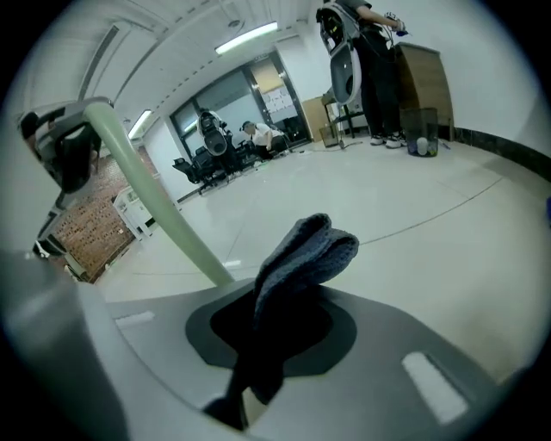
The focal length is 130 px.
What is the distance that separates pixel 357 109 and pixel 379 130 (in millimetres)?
1039

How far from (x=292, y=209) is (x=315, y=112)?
2944 millimetres

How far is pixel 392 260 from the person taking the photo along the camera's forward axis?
187mm

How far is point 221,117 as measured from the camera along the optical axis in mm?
2798

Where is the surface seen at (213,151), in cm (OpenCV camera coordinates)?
(-100.9, -103.7, 183.1)

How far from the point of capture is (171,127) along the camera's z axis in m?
2.763

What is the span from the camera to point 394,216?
26.1cm

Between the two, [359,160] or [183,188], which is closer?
[359,160]

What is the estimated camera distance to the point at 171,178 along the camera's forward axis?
348.2 cm

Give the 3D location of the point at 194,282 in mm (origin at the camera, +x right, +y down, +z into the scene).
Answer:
(-257, 208, 341)

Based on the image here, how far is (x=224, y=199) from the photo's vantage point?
44.03 inches

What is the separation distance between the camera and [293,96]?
239.7 centimetres

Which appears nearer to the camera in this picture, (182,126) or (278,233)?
(278,233)

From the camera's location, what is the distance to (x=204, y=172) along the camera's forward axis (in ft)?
8.200

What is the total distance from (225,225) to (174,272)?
1.030 feet

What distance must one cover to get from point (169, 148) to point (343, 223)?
475.1cm

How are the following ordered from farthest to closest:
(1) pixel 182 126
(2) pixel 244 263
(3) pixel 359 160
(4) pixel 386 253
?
(1) pixel 182 126, (3) pixel 359 160, (2) pixel 244 263, (4) pixel 386 253
